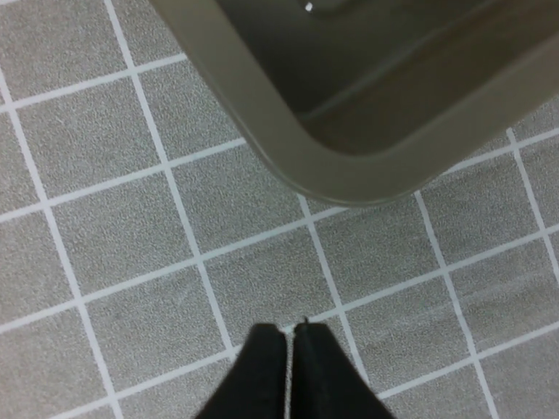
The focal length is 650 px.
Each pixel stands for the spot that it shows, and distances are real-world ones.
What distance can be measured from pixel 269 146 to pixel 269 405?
0.327ft

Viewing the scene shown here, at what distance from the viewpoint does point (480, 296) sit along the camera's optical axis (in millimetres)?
277

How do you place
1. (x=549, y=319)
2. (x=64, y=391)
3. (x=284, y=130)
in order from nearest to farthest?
(x=284, y=130)
(x=64, y=391)
(x=549, y=319)

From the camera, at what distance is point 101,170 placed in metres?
0.25

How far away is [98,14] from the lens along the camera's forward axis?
25.7 centimetres

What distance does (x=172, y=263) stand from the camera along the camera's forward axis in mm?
256

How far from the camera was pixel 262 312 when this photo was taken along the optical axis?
0.26m

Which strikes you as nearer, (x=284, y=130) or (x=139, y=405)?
(x=284, y=130)

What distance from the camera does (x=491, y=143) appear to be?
28.1 cm

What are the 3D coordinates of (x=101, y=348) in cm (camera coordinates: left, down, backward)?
(6.8, 5.3, -25.0)

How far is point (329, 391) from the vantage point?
0.09 meters

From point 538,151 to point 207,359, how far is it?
166 mm

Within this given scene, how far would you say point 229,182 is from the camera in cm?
26.2

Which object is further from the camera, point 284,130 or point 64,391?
point 64,391

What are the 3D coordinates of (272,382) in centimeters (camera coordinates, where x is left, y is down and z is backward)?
(0.1, 2.4, -9.2)

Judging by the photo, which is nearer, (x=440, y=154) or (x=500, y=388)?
(x=440, y=154)

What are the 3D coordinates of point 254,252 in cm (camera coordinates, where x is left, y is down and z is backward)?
(1.0, 1.7, -26.2)

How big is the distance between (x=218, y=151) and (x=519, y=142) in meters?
0.13

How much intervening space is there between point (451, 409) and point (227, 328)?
3.91 inches

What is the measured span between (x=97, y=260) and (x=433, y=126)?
14.0 cm

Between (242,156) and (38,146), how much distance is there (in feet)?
0.26

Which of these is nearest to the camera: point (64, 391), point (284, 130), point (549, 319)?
point (284, 130)

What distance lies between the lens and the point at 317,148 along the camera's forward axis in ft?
0.58
